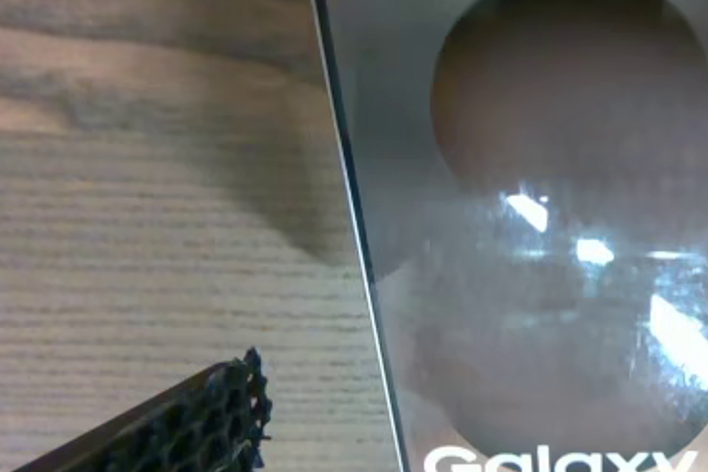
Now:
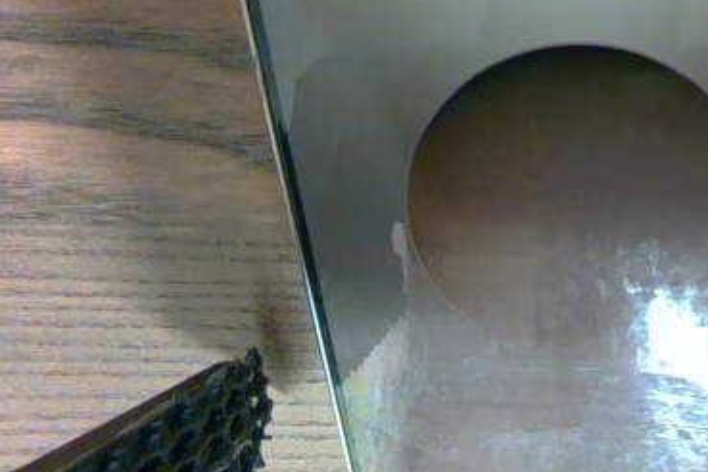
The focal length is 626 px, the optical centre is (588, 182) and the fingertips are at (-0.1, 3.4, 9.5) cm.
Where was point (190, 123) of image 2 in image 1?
[250, 44]
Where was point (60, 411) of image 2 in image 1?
[130, 303]
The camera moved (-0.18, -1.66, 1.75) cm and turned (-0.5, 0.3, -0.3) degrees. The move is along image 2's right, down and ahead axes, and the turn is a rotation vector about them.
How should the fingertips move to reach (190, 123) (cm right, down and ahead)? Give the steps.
Same point in image 1: (250, 44)
Lens distortion: small
Without the rotation = (250, 44) rotated by (0.5, -0.3, 0.3) degrees = (246, 36)
Parallax in y = 36 − 123 = -87 px
Pixels from centre = 36 − 182 = -146 px
Depth = (focal length × move down − pixels from centre × move ahead) / parallax = (626 × (-1.66) − (-146) × 1.75) / (-87) = (-1039.16 − (-255.5)) / (-87) = -783.66 / (-87) = 9.0 cm
Right of the camera = (x − centre x) × depth / focal length = (190 − 588) × 9.0 / 626 = -5.7 cm
Down from the camera = (y − centre y) × depth / focal length = (123 − 182) × 9.0 / 626 = -0.8 cm
Offset = (right, down, depth) − fingertips = (-5.7, -0.8, 9.0) − (-0.1, 3.4, 9.5) = (-5.6, -4.2, -0.5) cm
Between the fingers? no
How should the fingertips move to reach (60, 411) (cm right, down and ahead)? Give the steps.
Same point in image 1: (130, 303)
Lens distortion: small
Without the rotation = (130, 303) rotated by (0.5, -0.3, 0.3) degrees = (125, 295)
Parallax in y = 295 − 411 = -116 px
Pixels from centre = 295 − 182 = 113 px
Depth = (focal length × move down − pixels from centre × move ahead) / parallax = (626 × (-1.66) − 113 × 1.75) / (-116) = (-1039.16 − 197.75) / (-116) = -1236.91 / (-116) = 10.7 cm
Right of the camera ≈ -9.2 cm
Down from the camera ≈ 4.0 cm
Offset = (right, down, depth) − fingertips = (-9.2, 4.0, 10.7) − (-0.1, 3.4, 9.5) = (-9.1, 0.6, 1.2) cm
Between the fingers? no
